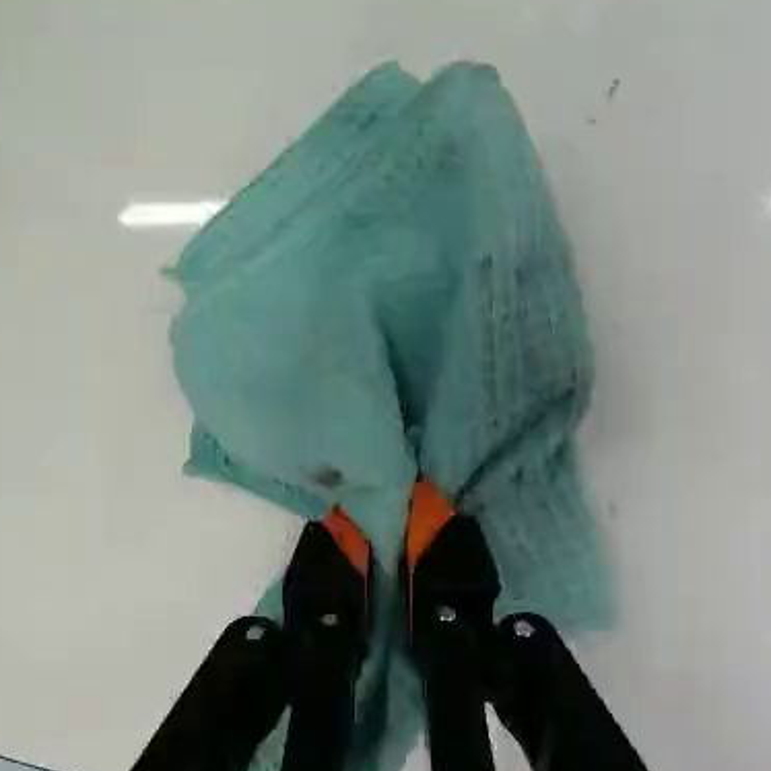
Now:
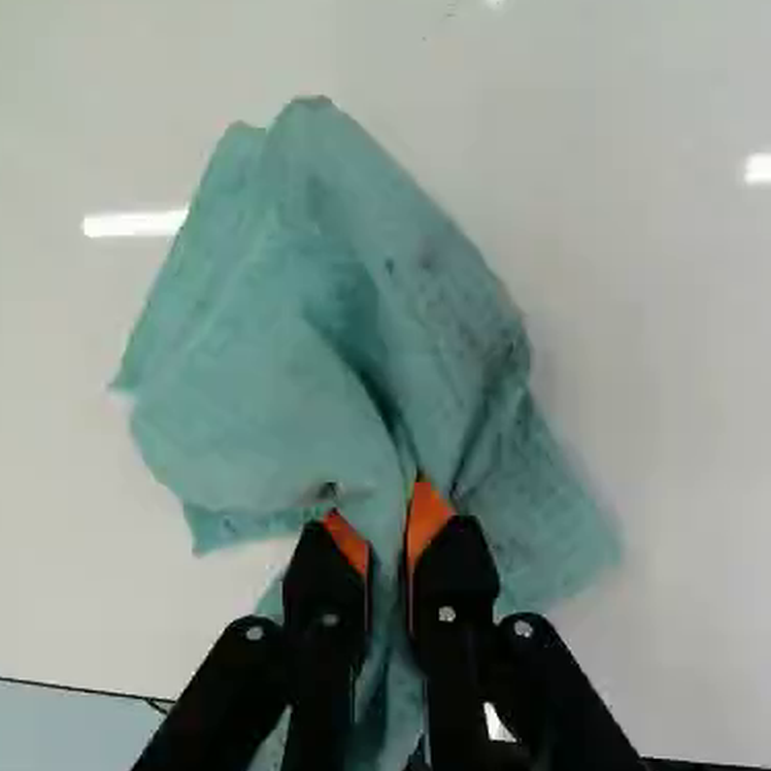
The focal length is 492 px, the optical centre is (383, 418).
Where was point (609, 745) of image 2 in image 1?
on the gripper
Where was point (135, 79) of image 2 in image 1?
[236, 132]
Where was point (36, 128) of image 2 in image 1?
[119, 176]
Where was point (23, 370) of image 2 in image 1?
[95, 440]
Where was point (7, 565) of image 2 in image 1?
[66, 649]
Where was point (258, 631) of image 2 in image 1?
on the gripper
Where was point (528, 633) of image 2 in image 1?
on the gripper
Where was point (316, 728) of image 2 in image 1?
on the gripper
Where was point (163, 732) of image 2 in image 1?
on the gripper
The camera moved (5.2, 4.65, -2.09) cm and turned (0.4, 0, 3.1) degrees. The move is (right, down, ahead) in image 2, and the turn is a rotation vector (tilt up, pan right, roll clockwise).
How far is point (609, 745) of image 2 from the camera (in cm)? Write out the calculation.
In image 1: it moves with the camera, so can't triangulate
Depth ≈ 9.6 cm
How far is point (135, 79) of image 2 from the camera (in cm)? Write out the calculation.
In image 1: (236, 132)
Lens distortion: small
Corrected for the turn = (236, 132) rotated by (-0.4, 0, -3.1) degrees = (221, 145)
Shift in x = 221 − 135 = 86 px
Pixels from centre = 221 − 383 = -162 px
Depth = (focal length × move right − pixels from centre × move ahead) / shift = (492 × 5.2 − (-162) × (-2.09)) / 86 = (2558.4 − 338.58) / 86 = 2219.82 / 86 = 25.8 cm
